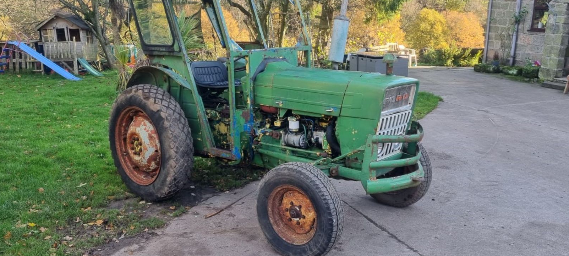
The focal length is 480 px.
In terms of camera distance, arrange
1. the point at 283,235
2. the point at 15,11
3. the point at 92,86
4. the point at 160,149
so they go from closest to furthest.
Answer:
the point at 283,235 < the point at 160,149 < the point at 92,86 < the point at 15,11

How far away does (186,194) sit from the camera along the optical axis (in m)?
5.22

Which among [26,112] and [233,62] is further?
[26,112]

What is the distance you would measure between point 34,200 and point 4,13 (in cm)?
1617

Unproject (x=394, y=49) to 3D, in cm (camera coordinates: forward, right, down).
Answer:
(1937, 445, -317)

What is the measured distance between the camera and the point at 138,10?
4980 millimetres

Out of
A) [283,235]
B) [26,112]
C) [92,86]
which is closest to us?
[283,235]

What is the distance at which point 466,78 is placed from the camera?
14924 millimetres

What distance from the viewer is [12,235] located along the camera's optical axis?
4.12 meters

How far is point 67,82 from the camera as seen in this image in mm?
12981

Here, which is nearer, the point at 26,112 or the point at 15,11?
the point at 26,112

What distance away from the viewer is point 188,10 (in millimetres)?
9171

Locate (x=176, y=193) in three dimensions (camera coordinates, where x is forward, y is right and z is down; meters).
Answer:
(4.90, -1.09, 0.66)

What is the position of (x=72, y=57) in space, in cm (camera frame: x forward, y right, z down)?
(1545, -670, -222)

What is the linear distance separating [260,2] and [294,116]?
36.1 ft

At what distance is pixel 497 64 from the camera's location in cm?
1610

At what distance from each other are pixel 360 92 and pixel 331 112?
30 cm

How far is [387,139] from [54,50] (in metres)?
14.1

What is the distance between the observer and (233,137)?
4607 millimetres

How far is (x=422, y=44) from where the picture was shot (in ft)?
69.9

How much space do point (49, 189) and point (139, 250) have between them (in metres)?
1.75

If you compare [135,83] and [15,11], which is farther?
[15,11]

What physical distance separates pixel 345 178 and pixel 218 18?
1.85 metres
